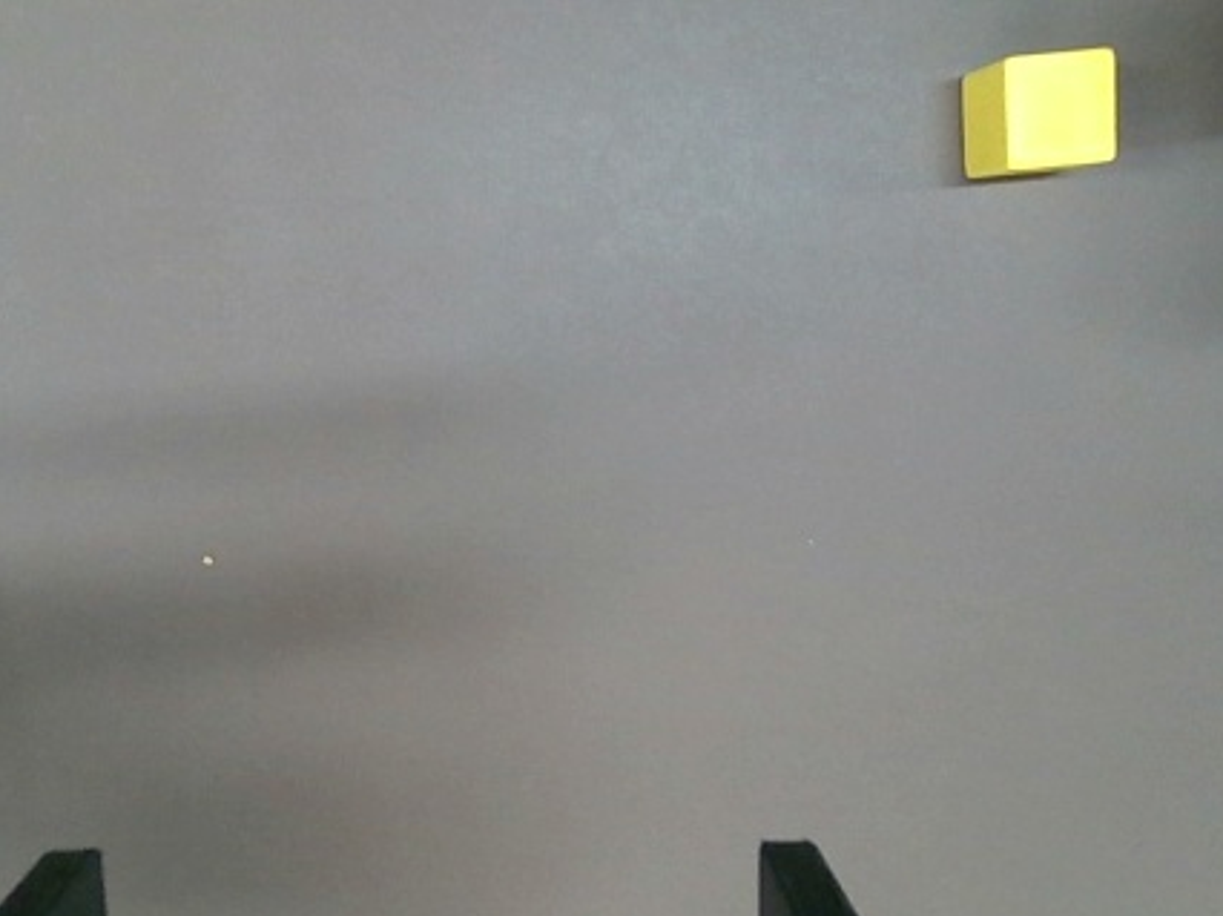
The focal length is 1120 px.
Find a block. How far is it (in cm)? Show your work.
Location: (1037, 113)
Edge pixels: (1034, 52), (1045, 173)
Size in the image = √((1045 - 1034)² + (173 - 52)²) = 121 px
Real size ≈ 5.3 cm
Distance = focal length × real size / size in the image = 1120 × 5.3 / 121 = 49.1 cm
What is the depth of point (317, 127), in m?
0.54
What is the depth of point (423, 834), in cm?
60.4
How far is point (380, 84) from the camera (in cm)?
54.0
